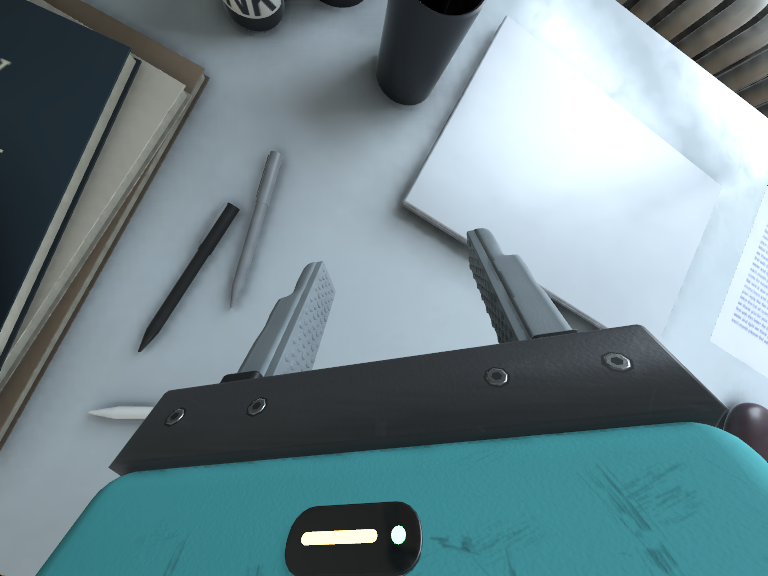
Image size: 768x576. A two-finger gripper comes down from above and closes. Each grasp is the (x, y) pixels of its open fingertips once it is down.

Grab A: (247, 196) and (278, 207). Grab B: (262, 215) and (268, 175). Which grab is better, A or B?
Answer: A

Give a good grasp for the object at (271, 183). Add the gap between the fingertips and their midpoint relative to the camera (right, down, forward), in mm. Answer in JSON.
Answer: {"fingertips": [[245, 195], [278, 210]], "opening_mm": 30, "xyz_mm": [-108, -76, 269]}

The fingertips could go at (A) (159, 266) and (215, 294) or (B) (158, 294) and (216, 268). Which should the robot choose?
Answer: A

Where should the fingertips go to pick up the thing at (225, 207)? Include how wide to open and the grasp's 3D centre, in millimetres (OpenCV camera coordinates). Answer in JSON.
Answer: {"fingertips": [[172, 267], [207, 286]], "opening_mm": 31, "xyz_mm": [-164, -10, 256]}

